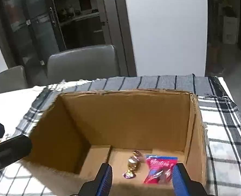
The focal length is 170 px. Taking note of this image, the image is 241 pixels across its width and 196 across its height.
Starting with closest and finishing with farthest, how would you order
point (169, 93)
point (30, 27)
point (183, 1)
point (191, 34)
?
point (169, 93) → point (183, 1) → point (191, 34) → point (30, 27)

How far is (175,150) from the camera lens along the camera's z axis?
305 mm

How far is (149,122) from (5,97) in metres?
0.89

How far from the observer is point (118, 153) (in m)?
0.34

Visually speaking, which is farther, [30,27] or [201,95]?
[30,27]

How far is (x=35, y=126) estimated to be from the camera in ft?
0.77

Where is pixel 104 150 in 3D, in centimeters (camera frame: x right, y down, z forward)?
(-3.5, 11.0, 34.5)

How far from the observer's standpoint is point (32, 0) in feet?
4.33

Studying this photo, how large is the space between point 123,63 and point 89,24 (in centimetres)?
214.9

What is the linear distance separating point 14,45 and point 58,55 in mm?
1490

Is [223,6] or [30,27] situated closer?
[30,27]

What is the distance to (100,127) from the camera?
0.32m

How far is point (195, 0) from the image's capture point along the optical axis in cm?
97.7

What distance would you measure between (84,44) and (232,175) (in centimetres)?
361.2

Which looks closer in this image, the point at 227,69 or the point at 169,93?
the point at 169,93

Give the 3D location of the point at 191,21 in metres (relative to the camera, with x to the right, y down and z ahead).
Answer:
(0.506, -0.593, 1.088)

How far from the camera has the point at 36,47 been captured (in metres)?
1.66

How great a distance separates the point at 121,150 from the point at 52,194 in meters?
0.18

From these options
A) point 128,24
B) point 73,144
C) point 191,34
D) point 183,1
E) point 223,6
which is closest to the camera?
point 73,144

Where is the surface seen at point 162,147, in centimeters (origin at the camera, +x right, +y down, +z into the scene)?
(8.1, 9.7, 31.1)

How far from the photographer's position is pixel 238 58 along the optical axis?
2.22 metres

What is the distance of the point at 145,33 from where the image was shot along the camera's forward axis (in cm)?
124.0

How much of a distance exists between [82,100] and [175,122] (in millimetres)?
163
